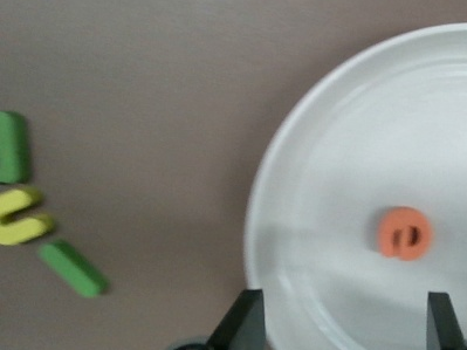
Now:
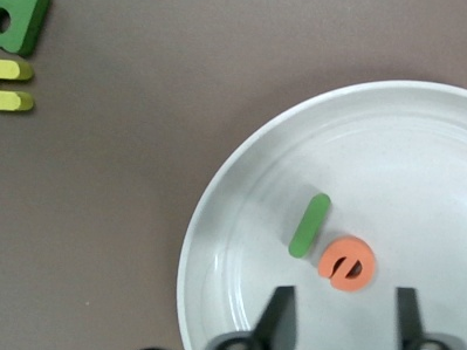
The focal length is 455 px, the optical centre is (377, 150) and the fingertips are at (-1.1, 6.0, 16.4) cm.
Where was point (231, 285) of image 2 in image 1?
[307, 300]
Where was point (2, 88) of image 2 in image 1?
[19, 218]
